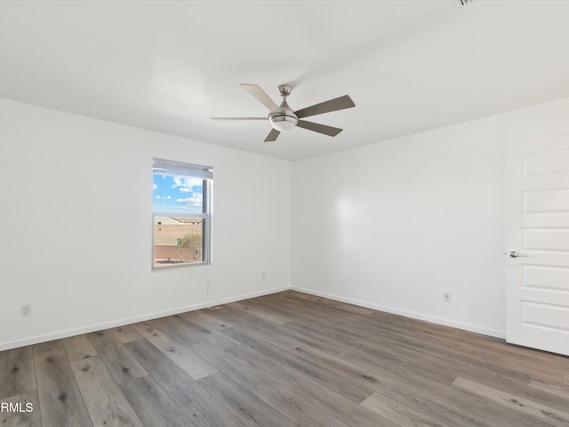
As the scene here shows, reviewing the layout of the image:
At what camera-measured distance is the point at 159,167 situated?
3982mm

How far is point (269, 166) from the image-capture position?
5.36m

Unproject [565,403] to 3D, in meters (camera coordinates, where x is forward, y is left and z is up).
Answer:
(2.07, -1.99, -1.35)

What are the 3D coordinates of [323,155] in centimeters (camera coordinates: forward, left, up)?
(516, -69, 103)

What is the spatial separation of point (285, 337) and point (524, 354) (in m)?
2.37

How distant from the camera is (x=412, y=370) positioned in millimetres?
2518

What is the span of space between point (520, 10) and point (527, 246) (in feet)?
7.63

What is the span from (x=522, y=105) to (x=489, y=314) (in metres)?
2.32

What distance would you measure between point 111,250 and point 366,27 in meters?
3.55

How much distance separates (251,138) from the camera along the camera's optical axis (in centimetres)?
421

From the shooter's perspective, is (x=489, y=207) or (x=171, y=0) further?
(x=489, y=207)

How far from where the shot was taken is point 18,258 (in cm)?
294

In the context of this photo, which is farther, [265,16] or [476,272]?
[476,272]

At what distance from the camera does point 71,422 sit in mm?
1826

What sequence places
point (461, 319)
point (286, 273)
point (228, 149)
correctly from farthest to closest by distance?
point (286, 273), point (228, 149), point (461, 319)

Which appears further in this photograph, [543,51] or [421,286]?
[421,286]

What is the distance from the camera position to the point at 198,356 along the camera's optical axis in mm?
2751

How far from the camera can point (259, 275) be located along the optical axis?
5.15 metres

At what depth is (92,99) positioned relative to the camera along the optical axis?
2.90 metres

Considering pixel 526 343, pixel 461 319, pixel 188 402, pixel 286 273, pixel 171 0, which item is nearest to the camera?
pixel 171 0

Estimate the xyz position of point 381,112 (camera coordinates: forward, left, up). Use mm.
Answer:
(3227, -1078, 1124)

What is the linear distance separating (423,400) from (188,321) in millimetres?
2793

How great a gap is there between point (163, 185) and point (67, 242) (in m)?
1.33
